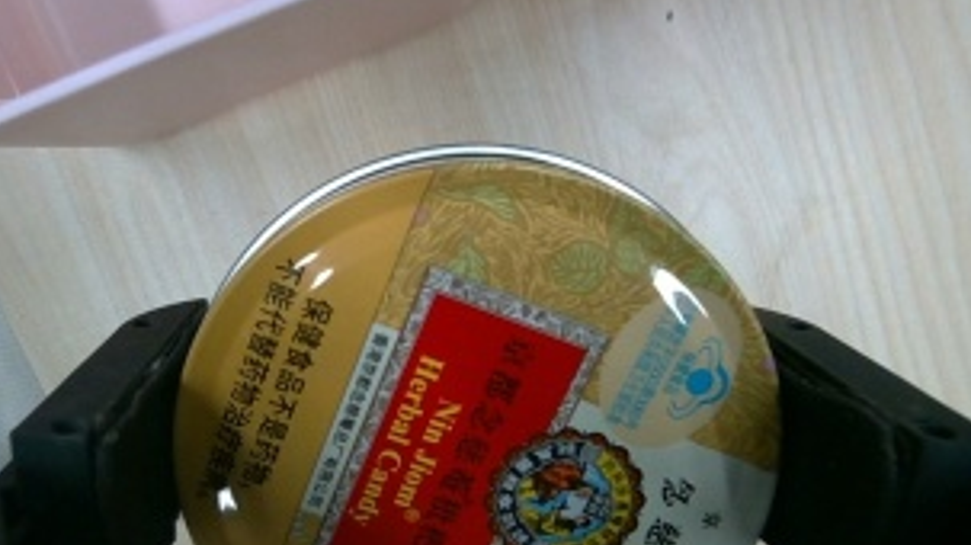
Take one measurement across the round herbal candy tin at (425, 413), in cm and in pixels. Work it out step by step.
Physical size ≈ 6.1 cm
Edge pixels: (177, 413), (777, 413)
Apparent size = 777 - 177 = 600 px
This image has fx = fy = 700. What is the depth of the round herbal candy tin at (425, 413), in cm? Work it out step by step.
Distance = focal length · physical size / apparent size = 700 · 6.1 / 600 = 7.1 cm
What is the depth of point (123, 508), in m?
0.07
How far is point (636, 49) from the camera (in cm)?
24.4
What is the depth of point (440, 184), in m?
0.06
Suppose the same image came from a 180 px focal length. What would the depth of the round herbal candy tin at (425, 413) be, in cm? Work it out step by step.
Distance = focal length · physical size / apparent size = 180 · 6.1 / 600 = 1.8 cm
